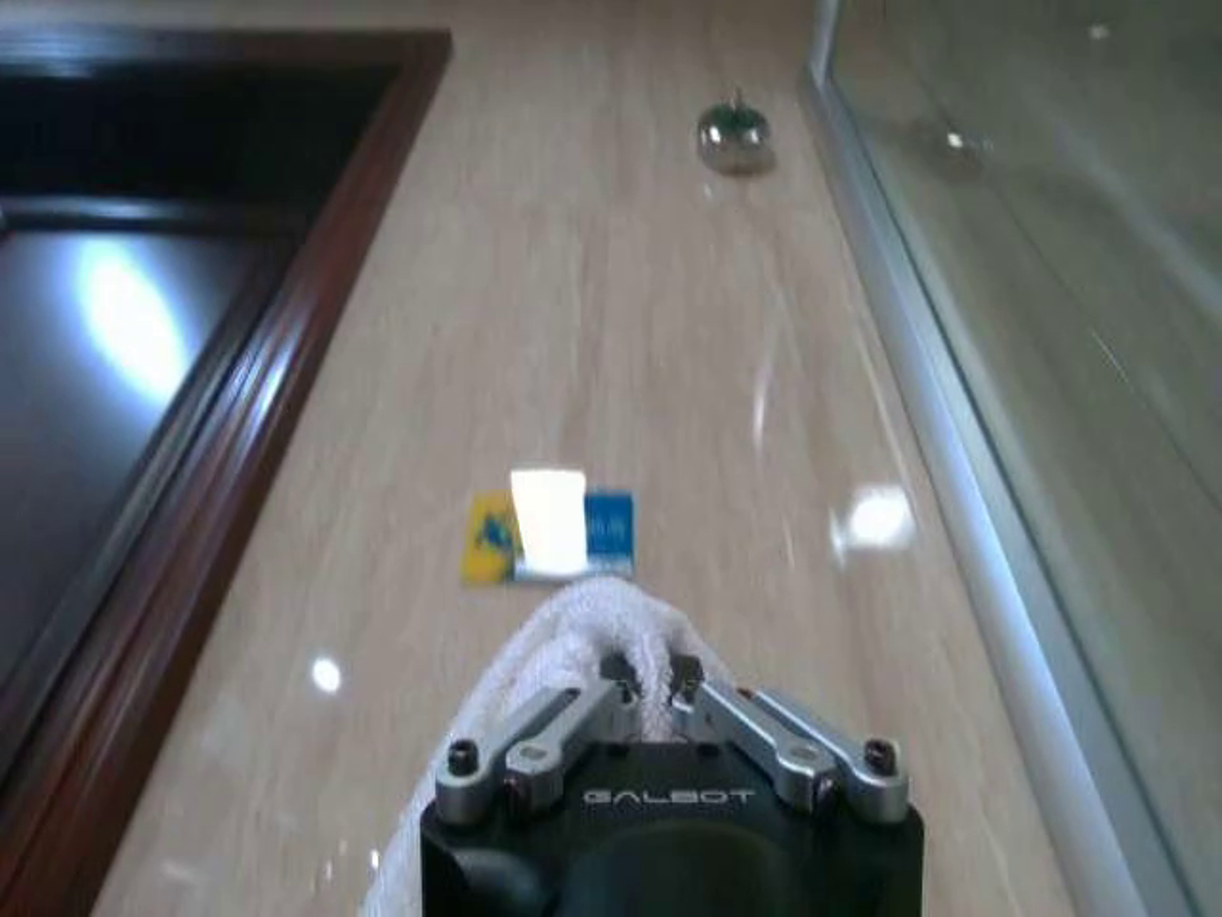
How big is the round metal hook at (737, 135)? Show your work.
True size ≈ 8.9 cm
Edge pixels: (698, 139), (770, 133)
Apparent size = √((770 − 698)² + (139 − 133)²) = 72 px
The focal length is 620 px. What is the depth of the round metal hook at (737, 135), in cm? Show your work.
Depth = focal length × true size / apparent size = 620 × 8.9 / 72 = 76.6 cm
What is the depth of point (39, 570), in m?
0.551
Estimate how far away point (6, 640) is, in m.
0.512
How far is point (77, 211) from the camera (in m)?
0.912
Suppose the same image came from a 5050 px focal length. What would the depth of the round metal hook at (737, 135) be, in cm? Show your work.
Depth = focal length × true size / apparent size = 5050 × 8.9 / 72 = 624.2 cm
